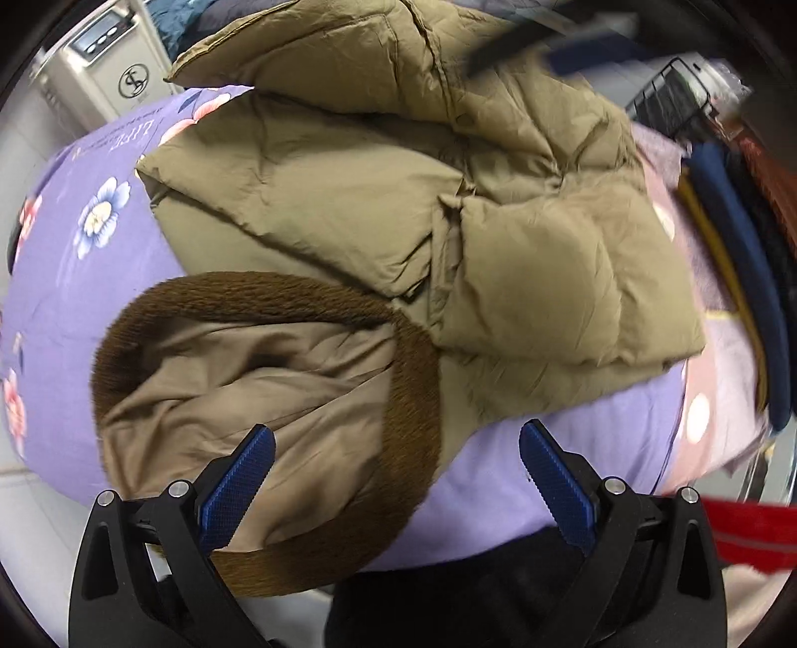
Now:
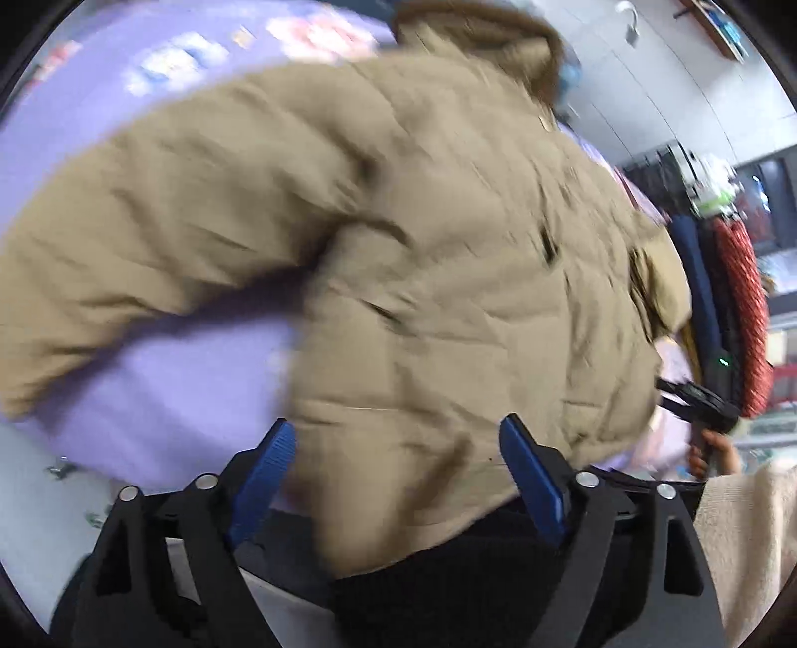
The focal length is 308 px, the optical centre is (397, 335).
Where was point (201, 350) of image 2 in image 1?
hidden
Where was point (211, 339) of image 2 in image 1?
hidden
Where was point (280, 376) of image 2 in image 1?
hidden
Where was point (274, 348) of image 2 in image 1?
hidden
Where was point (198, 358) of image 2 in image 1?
hidden
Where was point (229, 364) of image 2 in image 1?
hidden
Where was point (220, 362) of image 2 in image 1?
hidden
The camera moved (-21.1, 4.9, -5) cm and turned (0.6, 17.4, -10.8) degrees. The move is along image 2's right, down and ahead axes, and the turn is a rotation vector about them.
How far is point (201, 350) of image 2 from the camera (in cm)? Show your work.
Match in image 1: hidden, so can't triangulate
Estimated depth ≈ 18.9 cm
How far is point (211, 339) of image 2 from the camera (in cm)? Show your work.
Match in image 1: hidden, so can't triangulate
Estimated depth ≈ 19.3 cm
